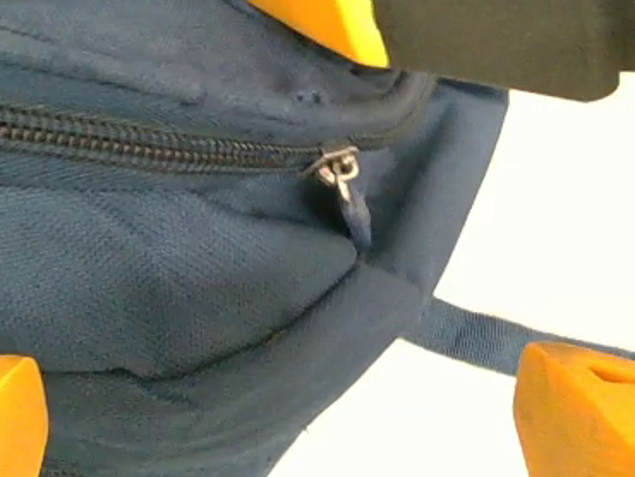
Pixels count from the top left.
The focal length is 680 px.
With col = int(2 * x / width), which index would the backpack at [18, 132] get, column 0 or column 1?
column 0

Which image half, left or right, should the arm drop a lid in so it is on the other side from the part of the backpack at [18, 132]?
right

